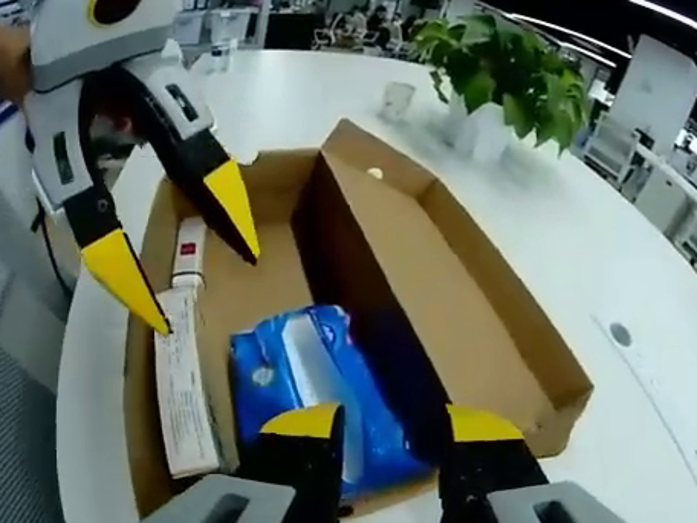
pixel column 320, row 479 depth from viewpoint:
2.5 inches
pixel column 259, row 144 depth from viewpoint:
19.5 inches
the long paper carton near column 184, row 383 depth from viewpoint:
5.9 inches
pixel column 222, row 167 depth from viewpoint:
5.6 inches
pixel column 632, row 389 depth from viewpoint:
9.4 inches
pixel column 390, row 346 depth from viewpoint:
7.5 inches
